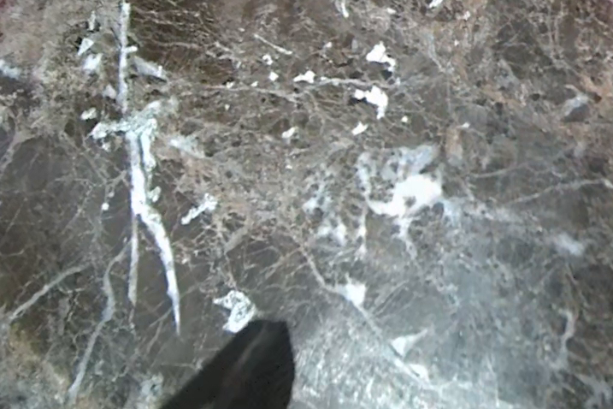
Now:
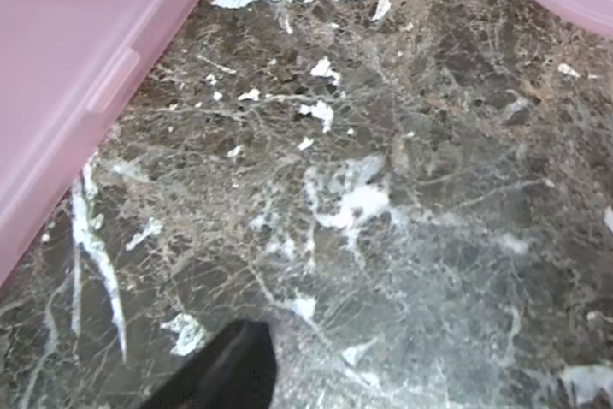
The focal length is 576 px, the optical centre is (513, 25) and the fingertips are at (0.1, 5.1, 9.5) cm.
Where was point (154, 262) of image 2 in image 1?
[208, 237]
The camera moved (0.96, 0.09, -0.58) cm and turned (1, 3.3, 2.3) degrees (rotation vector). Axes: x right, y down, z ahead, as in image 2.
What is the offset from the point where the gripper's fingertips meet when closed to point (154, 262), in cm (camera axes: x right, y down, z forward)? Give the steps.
In image 1: (208, 237)
Lens distortion: small
Without the rotation = (208, 237) rotated by (-1, -3.3, -2.3) degrees = (171, 269)
Disparity in x = 171 - 154 = 17 px
Pixels from centre = 171 - 513 = -342 px
Depth = (focal length · move right - pixels from centre · move ahead) / disparity = (576 · 0.96 - (-342) · (-0.58)) / 17 = (552.96 - 198.36) / 17 = 354.6 / 17 = 20.9 cm
Right of the camera ≈ -13.1 cm
Down from the camera ≈ 8.0 cm
From the fingertips = (right, down, depth) - fingertips = (-13.1, 8.0, 20.9) - (0.1, 5.1, 9.5) = (-13.2, 2.9, 11.4) cm
Between the fingers? no
